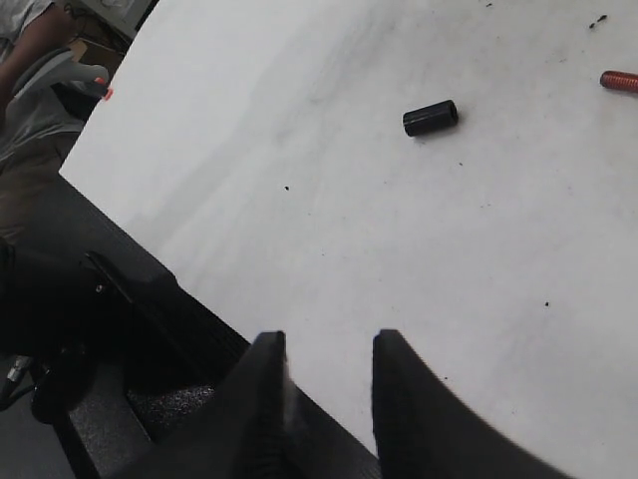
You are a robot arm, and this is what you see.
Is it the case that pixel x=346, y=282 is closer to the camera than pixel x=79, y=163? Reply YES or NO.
YES
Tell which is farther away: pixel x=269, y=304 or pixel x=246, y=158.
Pixel x=246, y=158
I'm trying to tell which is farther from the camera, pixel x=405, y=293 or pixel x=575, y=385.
Pixel x=405, y=293
